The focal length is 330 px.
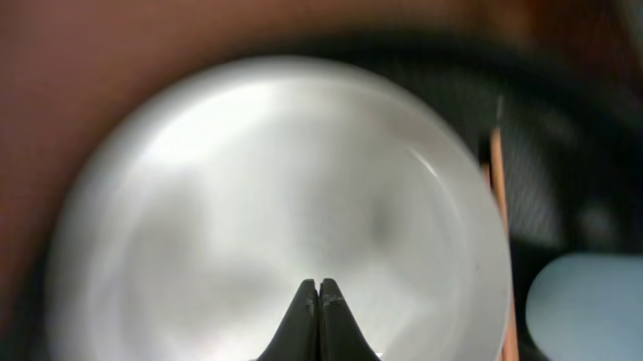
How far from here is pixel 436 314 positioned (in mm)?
159

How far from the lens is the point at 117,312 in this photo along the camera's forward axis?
144mm

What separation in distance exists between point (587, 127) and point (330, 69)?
13.7cm

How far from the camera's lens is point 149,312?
145mm

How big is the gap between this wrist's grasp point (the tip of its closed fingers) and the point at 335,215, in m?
0.07

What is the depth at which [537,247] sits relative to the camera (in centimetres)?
16.9

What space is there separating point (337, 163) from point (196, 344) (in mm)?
105

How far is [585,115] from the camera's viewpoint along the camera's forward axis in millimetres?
166

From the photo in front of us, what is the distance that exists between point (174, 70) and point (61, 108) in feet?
0.18

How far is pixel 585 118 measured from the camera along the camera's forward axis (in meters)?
0.17

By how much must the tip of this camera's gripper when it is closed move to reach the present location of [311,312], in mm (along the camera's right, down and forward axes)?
(-1, -4, -23)

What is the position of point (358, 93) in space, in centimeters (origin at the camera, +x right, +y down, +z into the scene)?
(1.7, -4.2, 15.5)

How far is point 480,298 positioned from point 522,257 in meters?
0.03

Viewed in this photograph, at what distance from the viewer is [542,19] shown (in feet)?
0.58

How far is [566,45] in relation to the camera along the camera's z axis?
0.18m

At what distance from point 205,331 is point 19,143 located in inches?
4.88

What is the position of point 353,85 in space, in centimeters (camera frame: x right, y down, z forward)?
(1.4, -4.5, 15.5)

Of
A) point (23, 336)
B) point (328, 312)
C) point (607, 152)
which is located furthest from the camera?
point (607, 152)

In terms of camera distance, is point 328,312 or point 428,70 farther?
point 428,70

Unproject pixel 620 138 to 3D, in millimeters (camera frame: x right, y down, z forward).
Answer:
(152, -22, 164)

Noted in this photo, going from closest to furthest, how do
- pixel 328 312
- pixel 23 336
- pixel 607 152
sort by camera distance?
pixel 328 312 < pixel 23 336 < pixel 607 152

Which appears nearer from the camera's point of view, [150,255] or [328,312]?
[328,312]

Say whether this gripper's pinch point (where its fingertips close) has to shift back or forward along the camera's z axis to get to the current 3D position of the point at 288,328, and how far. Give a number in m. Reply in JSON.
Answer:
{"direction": "back", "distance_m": 0.030}

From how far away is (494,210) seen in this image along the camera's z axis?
0.523ft

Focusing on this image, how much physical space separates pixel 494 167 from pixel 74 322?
21.0 centimetres

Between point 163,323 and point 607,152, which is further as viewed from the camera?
point 607,152

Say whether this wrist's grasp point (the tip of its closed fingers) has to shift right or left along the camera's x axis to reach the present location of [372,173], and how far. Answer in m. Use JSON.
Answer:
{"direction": "right", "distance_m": 0.025}
